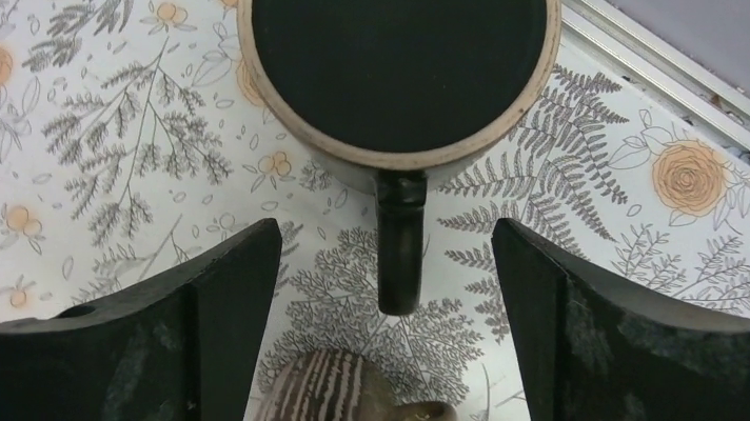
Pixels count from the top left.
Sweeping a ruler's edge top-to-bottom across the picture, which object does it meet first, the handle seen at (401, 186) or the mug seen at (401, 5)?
The mug
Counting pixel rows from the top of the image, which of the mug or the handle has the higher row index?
The handle
